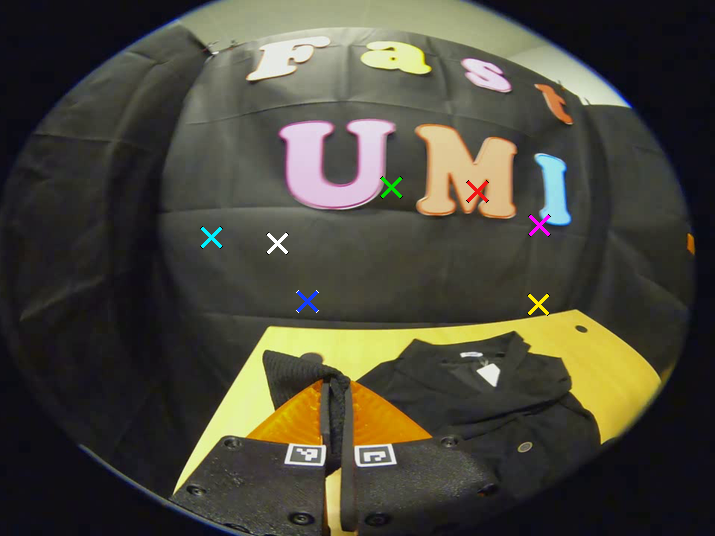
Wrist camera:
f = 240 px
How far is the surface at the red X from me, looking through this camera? About 58 cm
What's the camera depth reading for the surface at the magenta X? About 60 cm
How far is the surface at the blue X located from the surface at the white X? About 20 cm
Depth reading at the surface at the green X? About 58 cm
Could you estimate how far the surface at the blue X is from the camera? About 64 cm
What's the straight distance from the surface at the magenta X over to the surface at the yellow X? About 31 cm
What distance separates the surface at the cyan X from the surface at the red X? About 78 cm
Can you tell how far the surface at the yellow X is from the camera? About 65 cm
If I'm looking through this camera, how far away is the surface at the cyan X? About 59 cm
